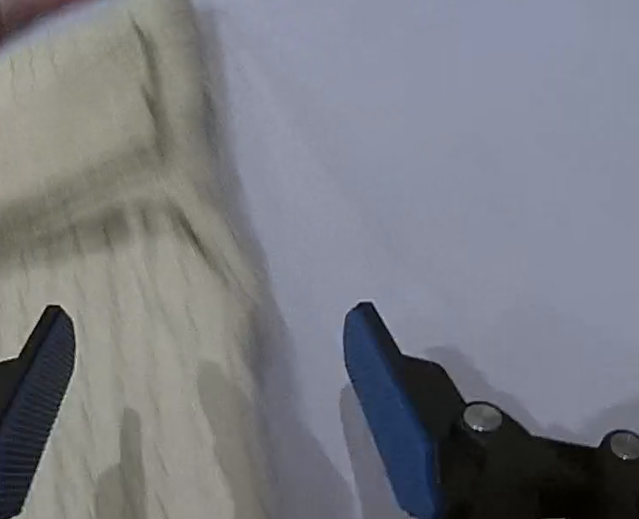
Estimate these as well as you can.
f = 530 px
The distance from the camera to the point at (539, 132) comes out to twenty-one centimetres.
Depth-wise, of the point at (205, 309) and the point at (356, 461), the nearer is the point at (356, 461).
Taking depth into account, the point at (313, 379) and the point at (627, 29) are twenty-four centimetres apart.
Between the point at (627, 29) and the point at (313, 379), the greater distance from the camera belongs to the point at (627, 29).
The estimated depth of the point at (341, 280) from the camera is twenty centimetres.
